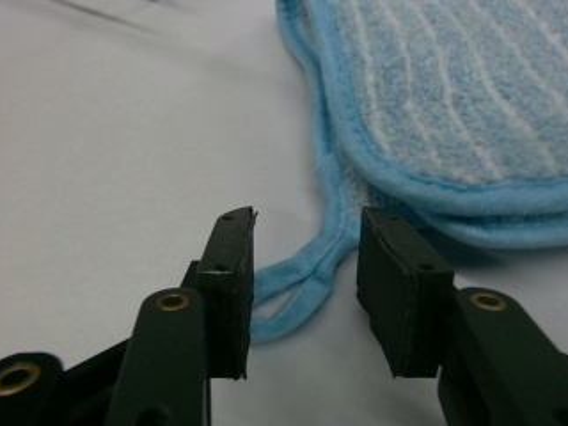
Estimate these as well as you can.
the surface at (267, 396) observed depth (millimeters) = 101
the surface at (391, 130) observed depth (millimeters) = 116
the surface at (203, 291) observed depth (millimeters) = 71
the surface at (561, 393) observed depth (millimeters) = 49
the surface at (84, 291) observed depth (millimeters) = 120
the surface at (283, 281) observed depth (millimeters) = 115
